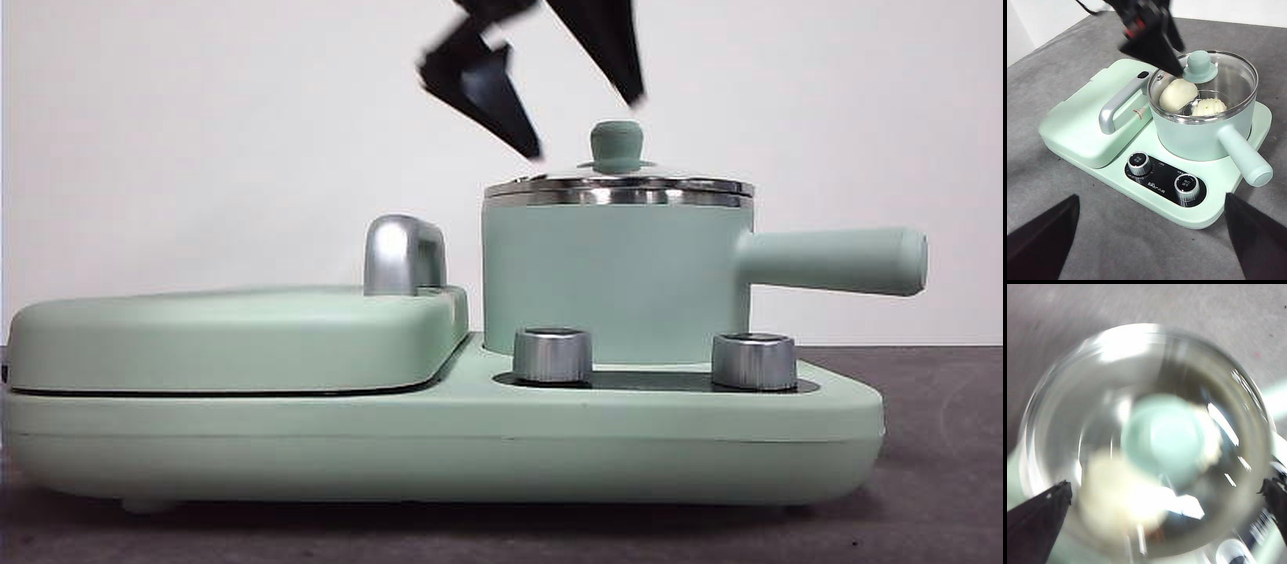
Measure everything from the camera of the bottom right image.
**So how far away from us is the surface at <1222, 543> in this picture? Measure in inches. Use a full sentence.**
Along the camera's viewing axis, the surface at <1222, 543> is 9.3 inches out.

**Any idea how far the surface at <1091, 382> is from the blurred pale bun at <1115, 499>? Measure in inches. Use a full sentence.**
The direct distance between the surface at <1091, 382> and the blurred pale bun at <1115, 499> works out to 3.3 inches.

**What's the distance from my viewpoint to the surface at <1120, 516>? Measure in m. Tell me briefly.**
The surface at <1120, 516> sits 0.186 meters from the camera.

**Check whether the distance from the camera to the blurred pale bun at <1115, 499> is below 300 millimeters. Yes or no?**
yes

